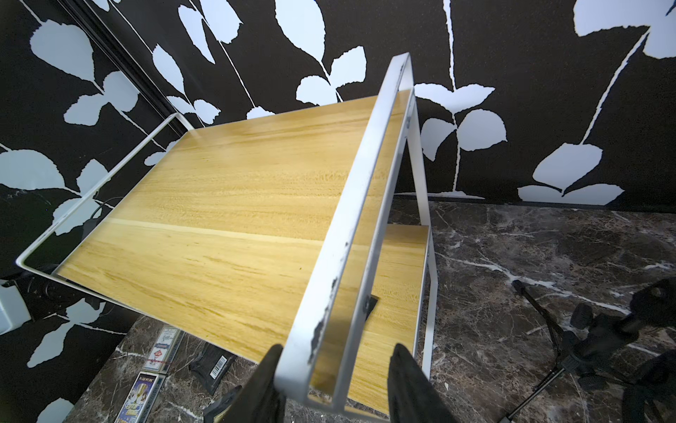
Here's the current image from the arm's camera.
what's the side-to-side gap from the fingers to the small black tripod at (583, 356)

The lateral move that lines the hand up with the small black tripod at (583, 356) is 0.260 m right.

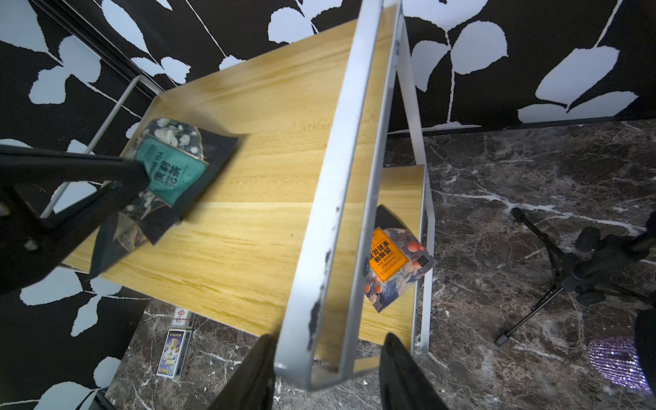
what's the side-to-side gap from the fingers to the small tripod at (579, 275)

The lateral move that lines the hand up with the small tripod at (579, 275) is 0.274 m right.

